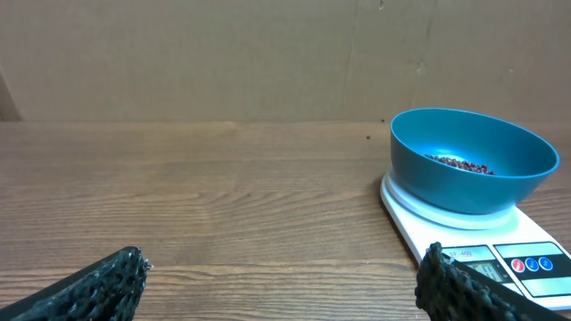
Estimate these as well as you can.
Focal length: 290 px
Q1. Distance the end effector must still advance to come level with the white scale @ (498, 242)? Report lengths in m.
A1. Only counting the approach direction, the white scale @ (498, 242) is forward of the fingertip plane by 0.160 m.

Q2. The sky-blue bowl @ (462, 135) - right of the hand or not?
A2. yes

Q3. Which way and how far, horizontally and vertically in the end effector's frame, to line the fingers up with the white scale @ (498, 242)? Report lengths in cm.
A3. To center the white scale @ (498, 242) on the tool axis, the gripper moves 21.9 cm to the right and 13.4 cm down.

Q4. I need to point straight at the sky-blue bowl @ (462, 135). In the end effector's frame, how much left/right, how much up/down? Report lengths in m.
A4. The alignment correction needed for the sky-blue bowl @ (462, 135) in the gripper's own frame is 0.241 m to the right and 0.070 m down.

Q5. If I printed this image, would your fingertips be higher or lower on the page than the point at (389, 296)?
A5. The fingertips are higher in the image.

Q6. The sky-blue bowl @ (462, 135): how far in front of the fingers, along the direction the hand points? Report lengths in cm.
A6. The forward offset of the sky-blue bowl @ (462, 135) from the gripper's fingertips along the gripper's axis is 30.1 cm.

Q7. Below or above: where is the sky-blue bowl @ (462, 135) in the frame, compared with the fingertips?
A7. In the frame, the sky-blue bowl @ (462, 135) is above the fingertips.

